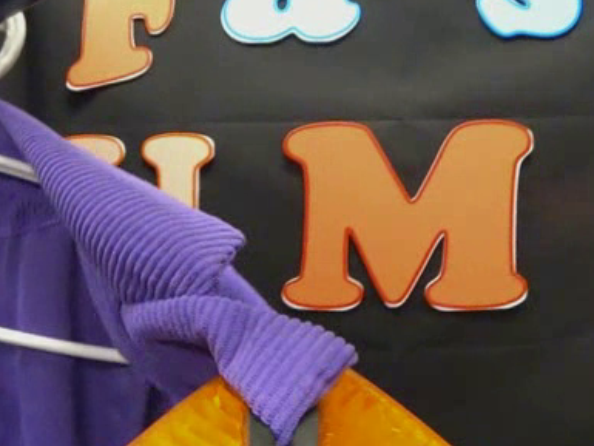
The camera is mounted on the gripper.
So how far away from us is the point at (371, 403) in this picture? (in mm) About 115mm
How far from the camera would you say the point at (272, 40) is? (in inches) About 29.0in
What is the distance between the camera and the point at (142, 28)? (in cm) About 78.6cm
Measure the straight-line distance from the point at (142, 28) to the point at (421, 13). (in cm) About 48.7cm
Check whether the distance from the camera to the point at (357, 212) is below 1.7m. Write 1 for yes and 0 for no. 1
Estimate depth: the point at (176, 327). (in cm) About 13.7cm
